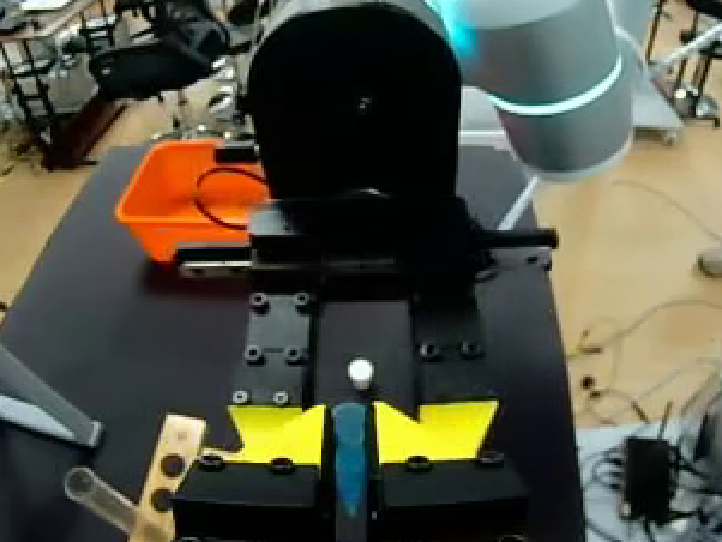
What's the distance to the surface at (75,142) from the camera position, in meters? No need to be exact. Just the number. 2.1
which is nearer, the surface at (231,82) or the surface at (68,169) surface at (68,169)
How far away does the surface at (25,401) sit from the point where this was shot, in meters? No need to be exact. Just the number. 0.5
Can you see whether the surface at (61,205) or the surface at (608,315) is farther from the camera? surface at (61,205)
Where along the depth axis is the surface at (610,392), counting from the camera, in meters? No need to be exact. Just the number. 1.3
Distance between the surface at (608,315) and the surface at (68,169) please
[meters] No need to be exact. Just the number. 2.3
